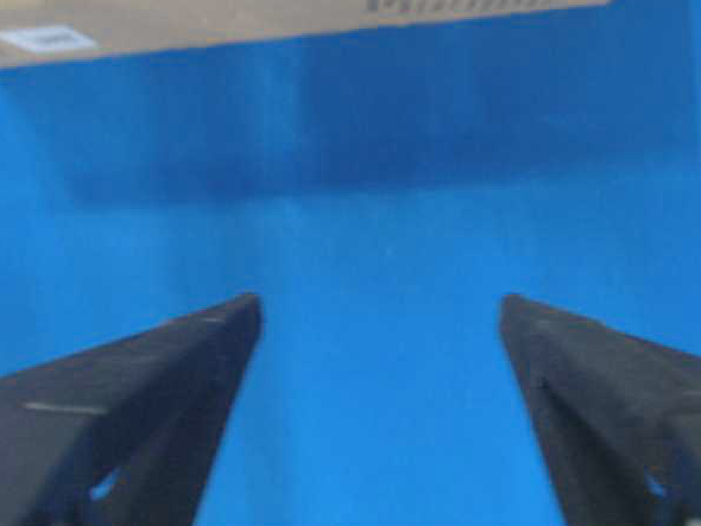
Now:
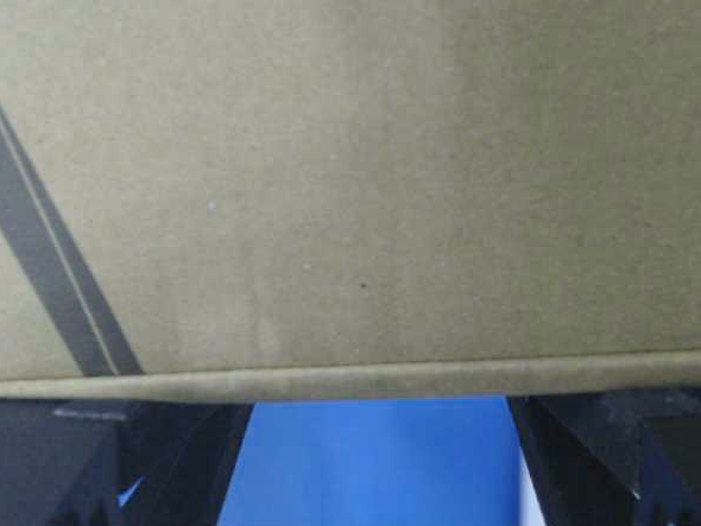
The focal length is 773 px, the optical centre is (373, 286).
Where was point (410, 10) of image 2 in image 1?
out of view
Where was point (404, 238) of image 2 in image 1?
out of view
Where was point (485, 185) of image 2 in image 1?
out of view
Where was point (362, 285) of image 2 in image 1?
out of view
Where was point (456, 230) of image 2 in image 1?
out of view
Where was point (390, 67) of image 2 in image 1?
out of view
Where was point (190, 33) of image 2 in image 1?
out of view
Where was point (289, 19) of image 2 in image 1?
out of view
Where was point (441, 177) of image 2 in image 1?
out of view
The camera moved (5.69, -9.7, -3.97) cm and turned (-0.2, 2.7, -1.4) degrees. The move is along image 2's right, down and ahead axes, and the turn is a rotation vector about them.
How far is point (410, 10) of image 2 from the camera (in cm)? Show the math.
Match in image 1: out of view, so can't triangulate
Depth ≈ 7.9 cm
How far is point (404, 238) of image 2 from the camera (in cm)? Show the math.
Match in image 1: out of view, so can't triangulate
Depth ≈ 9.1 cm
